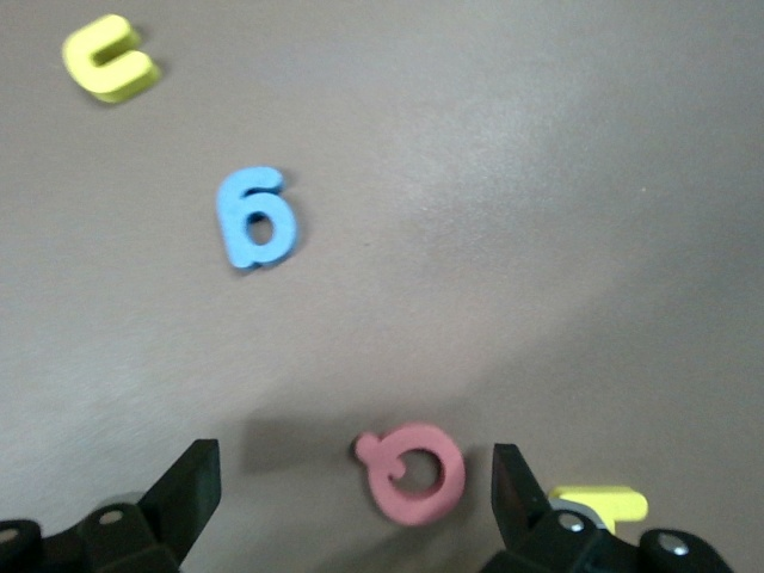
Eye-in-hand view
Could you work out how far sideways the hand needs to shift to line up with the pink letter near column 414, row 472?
right 20 mm
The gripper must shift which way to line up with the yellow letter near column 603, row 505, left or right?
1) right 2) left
1
